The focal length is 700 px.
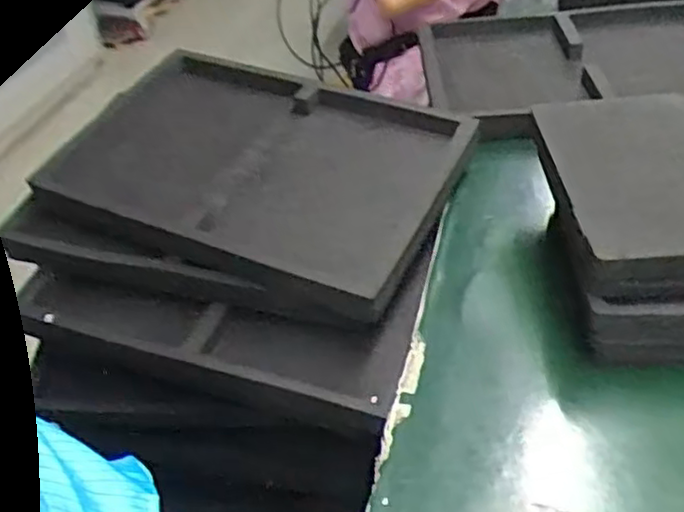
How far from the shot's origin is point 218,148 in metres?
0.896

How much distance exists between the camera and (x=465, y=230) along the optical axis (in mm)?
743

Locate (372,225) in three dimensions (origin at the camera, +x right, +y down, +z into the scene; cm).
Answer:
(3.1, -3.1, 72.1)

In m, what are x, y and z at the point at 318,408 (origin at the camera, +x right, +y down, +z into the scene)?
(-0.023, 0.150, 0.687)

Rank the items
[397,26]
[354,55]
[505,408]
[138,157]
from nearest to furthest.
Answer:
1. [505,408]
2. [138,157]
3. [397,26]
4. [354,55]

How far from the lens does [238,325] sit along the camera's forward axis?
734 millimetres

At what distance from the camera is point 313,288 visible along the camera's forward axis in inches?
26.53

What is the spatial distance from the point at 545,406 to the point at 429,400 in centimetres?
9.4

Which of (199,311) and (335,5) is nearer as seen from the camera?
(199,311)

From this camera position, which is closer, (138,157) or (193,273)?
(193,273)

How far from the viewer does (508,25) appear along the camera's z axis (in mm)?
1103

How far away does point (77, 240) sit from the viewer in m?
0.786

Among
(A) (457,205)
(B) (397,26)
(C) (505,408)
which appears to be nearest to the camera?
(C) (505,408)

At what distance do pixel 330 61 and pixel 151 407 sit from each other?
101.5 cm

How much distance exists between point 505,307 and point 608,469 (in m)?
0.188

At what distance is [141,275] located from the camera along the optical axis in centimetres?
76.8

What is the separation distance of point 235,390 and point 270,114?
389mm

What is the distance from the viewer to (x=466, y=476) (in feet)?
1.712

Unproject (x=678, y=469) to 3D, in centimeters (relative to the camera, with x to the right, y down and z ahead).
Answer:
(24.3, 15.4, 50.4)

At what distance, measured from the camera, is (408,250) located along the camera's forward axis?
2.269 feet

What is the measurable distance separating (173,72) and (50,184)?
0.289 m

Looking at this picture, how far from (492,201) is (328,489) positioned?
42.6cm

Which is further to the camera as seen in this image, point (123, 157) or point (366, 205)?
point (123, 157)
